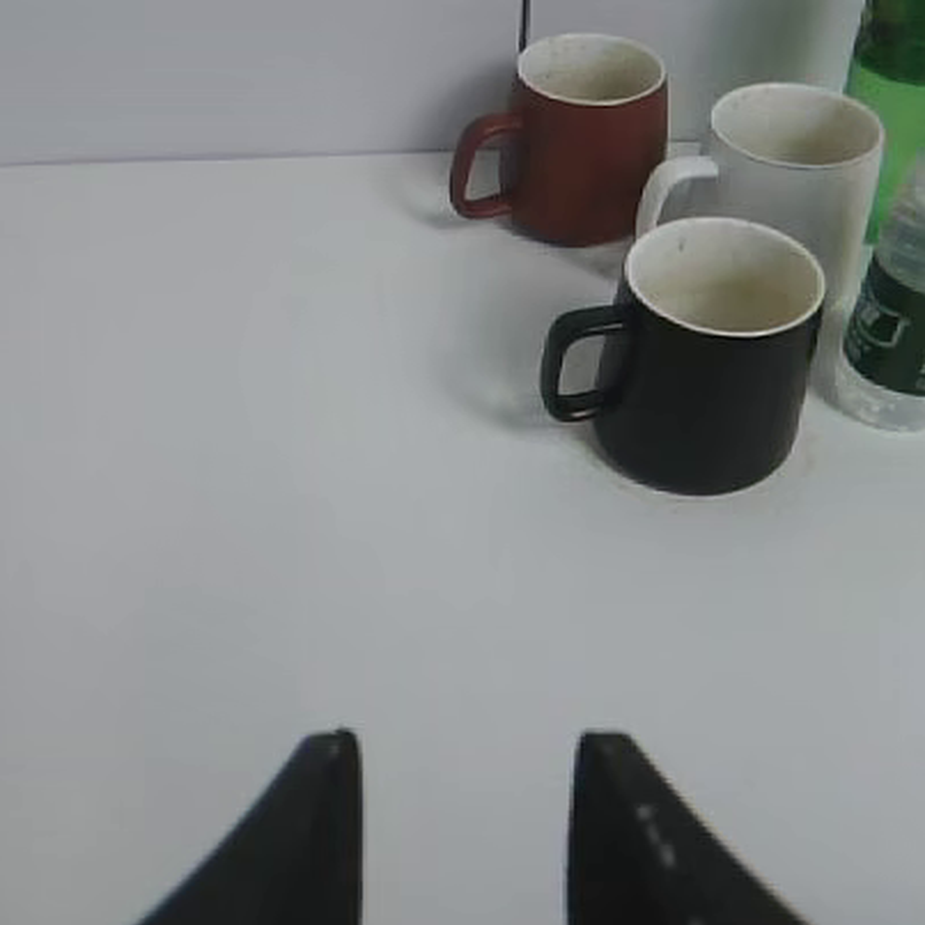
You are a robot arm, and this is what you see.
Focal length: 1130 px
Estimate the black cup seen at x=664, y=414's real width, not how big it looks in the image.
[A] 0.15 meters
[B] 0.10 meters
[B]
Depth estimate for the black cup seen at x=664, y=414, please.
[A] 0.46 meters
[B] 0.21 meters
[C] 1.00 meters
[D] 2.17 meters
[A]
